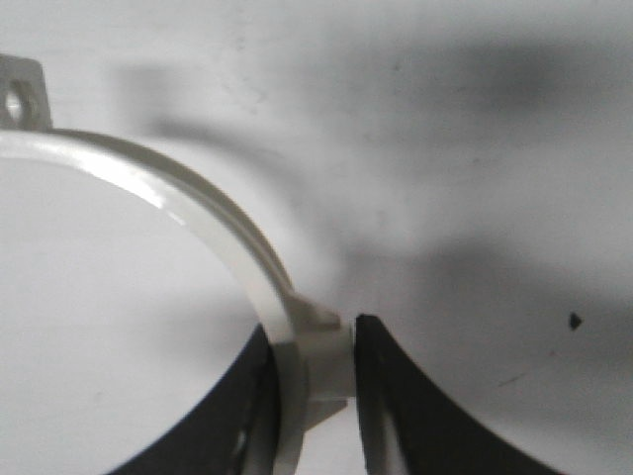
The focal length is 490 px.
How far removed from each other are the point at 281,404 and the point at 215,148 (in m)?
0.081

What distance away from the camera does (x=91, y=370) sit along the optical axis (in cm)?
16.8

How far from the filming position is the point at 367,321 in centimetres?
11.3

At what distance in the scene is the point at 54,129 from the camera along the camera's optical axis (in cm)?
10.3

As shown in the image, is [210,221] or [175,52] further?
[175,52]

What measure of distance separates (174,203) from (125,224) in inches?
2.67

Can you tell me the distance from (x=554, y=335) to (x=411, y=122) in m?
0.082

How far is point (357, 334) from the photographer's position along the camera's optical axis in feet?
0.346

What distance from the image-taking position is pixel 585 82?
0.459 ft

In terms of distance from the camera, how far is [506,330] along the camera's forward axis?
157 millimetres

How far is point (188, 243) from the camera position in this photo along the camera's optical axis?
0.514 feet

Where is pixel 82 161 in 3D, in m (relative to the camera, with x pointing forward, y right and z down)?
(0.096, -0.045, -0.013)

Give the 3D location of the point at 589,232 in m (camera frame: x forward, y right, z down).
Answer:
(0.149, 0.084, 0.002)

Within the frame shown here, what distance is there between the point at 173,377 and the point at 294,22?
0.121m

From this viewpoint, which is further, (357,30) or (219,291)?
(219,291)

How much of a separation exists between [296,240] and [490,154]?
0.211 ft

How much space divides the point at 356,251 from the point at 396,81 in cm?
5.3

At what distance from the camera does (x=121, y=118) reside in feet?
0.489

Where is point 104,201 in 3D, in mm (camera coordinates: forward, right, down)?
(155, -66, -8)

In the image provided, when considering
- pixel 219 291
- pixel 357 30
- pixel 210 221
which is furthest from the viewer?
pixel 219 291

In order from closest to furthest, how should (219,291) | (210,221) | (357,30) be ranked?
(210,221), (357,30), (219,291)

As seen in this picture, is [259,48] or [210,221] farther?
[259,48]

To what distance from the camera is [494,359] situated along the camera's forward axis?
0.160m
